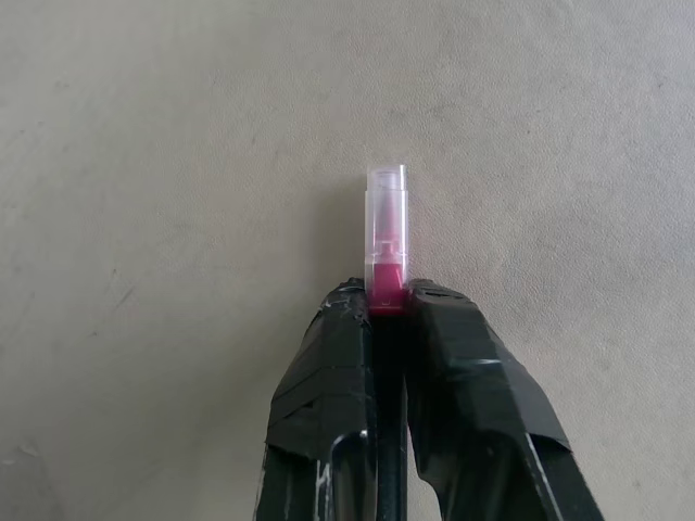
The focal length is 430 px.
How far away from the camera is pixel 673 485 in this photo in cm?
9.1

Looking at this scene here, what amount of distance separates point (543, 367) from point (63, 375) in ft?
0.388

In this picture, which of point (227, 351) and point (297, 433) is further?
point (227, 351)

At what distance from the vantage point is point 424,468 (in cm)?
7.0

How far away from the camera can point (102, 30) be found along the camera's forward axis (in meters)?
0.126

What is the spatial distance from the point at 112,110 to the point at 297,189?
6.0 cm

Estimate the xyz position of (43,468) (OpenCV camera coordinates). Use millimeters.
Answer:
(-73, 51, 105)

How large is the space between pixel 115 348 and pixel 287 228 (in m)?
0.054

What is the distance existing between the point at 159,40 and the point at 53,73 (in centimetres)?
3.4

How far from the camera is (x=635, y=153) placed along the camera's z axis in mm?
103

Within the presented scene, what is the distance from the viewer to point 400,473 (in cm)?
8.0

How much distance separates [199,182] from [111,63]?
49mm

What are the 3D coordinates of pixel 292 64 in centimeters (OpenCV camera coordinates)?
(-1.3, -5.4, 11.6)

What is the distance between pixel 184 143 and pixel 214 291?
42mm

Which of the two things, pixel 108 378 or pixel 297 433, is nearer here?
pixel 297 433

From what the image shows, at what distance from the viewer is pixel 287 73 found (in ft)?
0.381

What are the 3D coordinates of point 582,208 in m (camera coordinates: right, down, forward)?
(0.058, -0.013, 0.101)

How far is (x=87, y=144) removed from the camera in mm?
121

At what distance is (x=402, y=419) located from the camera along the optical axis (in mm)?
83

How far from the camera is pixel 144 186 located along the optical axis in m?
0.116

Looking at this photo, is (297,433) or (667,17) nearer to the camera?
(297,433)
